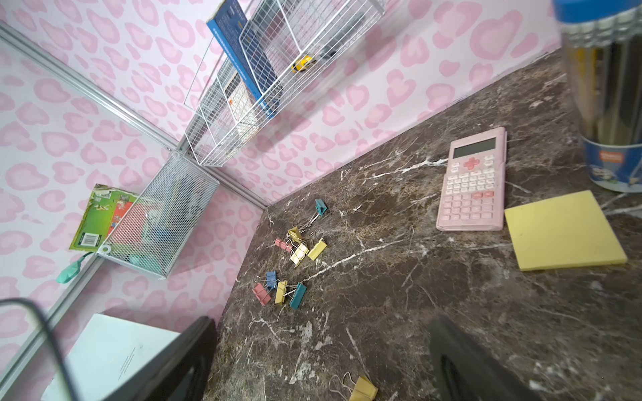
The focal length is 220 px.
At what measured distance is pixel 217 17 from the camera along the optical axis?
1.173 ft

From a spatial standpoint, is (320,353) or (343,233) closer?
(320,353)

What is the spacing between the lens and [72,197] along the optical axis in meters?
0.64

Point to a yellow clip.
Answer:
(362, 388)

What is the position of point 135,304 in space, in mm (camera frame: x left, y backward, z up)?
(555, -678, -293)

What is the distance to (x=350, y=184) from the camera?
60.4 cm

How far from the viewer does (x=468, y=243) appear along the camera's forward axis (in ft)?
1.03

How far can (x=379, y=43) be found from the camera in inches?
18.01

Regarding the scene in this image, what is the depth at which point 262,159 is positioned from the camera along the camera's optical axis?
32.15 inches

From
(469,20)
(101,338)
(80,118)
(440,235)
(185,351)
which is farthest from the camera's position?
(80,118)

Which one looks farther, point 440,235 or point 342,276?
point 342,276

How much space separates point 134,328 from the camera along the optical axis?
60.9cm

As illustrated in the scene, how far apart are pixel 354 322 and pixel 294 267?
250mm

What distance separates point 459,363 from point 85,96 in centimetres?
107.6

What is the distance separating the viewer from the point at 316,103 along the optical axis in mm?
593

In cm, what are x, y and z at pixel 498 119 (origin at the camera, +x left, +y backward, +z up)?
(-30.3, -37.7, 12.9)

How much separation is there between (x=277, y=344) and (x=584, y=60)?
1.930 feet

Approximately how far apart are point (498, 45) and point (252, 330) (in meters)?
0.80
